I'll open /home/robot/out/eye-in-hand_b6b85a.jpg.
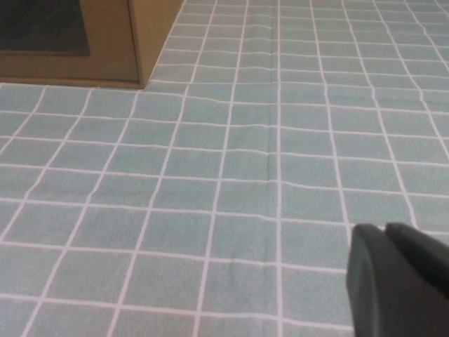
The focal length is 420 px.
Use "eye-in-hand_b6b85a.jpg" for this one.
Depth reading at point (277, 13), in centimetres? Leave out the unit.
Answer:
61.3
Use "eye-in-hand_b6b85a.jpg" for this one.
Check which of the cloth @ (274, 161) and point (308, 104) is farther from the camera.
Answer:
point (308, 104)
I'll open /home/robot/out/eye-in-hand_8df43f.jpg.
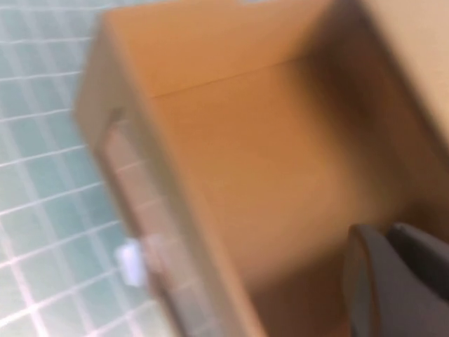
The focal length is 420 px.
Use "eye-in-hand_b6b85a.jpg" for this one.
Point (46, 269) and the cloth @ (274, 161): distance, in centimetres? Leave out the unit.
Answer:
19.2
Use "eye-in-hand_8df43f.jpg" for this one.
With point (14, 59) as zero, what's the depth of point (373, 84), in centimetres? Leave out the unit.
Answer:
-10.7
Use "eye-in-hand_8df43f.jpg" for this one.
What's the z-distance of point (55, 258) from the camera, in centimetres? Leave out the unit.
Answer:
42.2
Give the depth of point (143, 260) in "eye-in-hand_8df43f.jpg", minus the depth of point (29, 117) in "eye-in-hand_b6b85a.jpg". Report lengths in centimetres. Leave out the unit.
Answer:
-9.3
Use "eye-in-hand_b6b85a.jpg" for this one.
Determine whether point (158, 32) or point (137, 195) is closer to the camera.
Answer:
point (137, 195)
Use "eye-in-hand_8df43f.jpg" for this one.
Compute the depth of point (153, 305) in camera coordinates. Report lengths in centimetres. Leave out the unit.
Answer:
45.7
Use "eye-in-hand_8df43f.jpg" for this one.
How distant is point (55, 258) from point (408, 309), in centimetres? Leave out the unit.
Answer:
40.5
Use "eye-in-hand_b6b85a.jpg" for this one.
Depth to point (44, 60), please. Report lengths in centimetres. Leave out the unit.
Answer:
44.7
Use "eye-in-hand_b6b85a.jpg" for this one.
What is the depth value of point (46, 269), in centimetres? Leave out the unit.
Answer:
27.6
